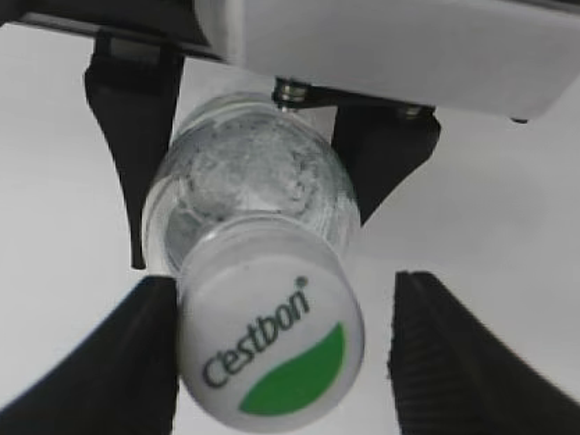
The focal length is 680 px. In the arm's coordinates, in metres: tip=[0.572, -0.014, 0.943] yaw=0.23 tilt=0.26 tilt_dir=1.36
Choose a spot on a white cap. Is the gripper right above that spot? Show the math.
White cap: at (270, 328)
Where the gripper would land: (290, 326)
Error right in the image: about -0.004 m
Error up in the image: about 0.005 m
Image right, in the arm's axes = (cos(yaw), sin(yaw)) = (cos(0.23), sin(0.23)) = (0.974, 0.228)
Image up, in the arm's axes = (-sin(yaw), cos(yaw)) = (-0.228, 0.974)
Move = error right * image right + error up * image up = -0.004 * (0.974, 0.228) + 0.005 * (-0.228, 0.974) = (-0.005, 0.004) m
Goal = tip + move = (0.572, -0.014) + (-0.005, 0.004) = (0.567, -0.010) m
Length of the move = sqrt((-0.005)^2 + 0.004^2) = 0.006 m
Lined up (within 0.02 m)? 0.006 < 0.02, so yes
